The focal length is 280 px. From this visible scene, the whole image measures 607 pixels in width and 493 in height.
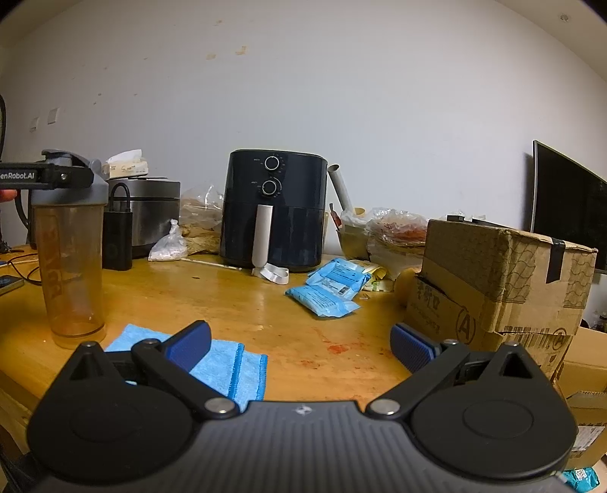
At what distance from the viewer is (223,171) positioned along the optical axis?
1084mm

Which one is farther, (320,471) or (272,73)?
(272,73)

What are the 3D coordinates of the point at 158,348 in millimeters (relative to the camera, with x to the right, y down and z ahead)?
(-52, 33, 89)

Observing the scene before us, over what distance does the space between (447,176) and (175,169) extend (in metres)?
1.164

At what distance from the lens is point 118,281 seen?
464mm

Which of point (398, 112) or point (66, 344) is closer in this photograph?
point (66, 344)

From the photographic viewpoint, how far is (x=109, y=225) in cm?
51.1

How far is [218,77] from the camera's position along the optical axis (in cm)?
100.7

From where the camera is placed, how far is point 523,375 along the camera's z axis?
0.214ft

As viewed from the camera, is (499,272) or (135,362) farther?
(499,272)

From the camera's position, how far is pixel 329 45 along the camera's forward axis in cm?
97.0

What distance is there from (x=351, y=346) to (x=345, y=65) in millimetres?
1132

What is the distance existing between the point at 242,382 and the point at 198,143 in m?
1.088

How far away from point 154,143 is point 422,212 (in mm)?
1206

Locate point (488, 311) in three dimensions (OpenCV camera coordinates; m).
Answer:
(0.160, 0.048, 0.200)

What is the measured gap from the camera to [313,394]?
239mm

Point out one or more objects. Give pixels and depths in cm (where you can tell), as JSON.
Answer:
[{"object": "rice cooker", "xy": [151, 216], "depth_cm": 65.5}, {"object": "wooden table", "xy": [278, 328], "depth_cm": 37.5}, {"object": "clear shaker bottle", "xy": [72, 273]}, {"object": "power bank", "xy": [117, 238], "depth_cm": 51.7}, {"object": "folded blue cloth", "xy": [227, 364], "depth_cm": 24.9}, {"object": "black air fryer", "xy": [277, 212], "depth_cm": 64.4}]

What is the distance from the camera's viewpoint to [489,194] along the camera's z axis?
3.490ft
